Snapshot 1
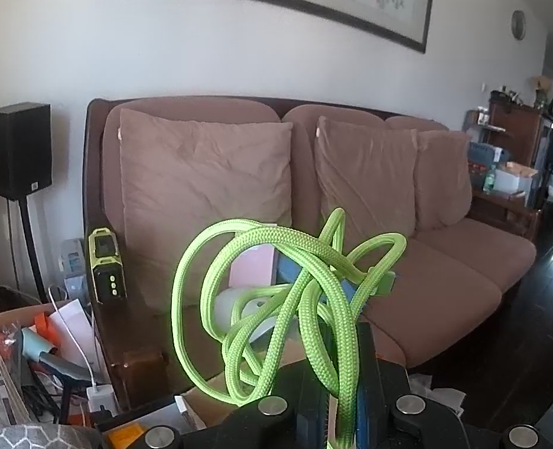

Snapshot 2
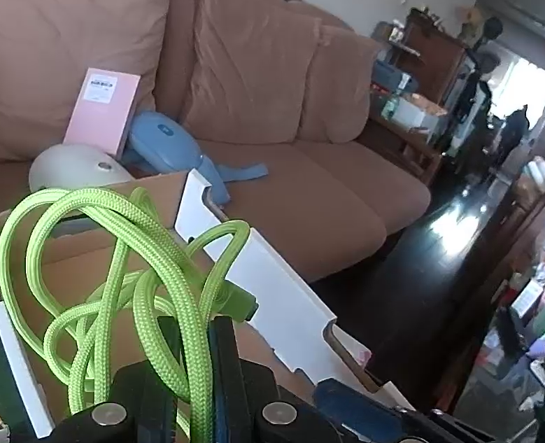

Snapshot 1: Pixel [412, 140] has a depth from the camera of 1.514 m.
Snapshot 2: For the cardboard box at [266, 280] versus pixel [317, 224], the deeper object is pixel [317, 224].
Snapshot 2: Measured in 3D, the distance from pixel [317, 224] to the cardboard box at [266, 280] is 0.809 m.
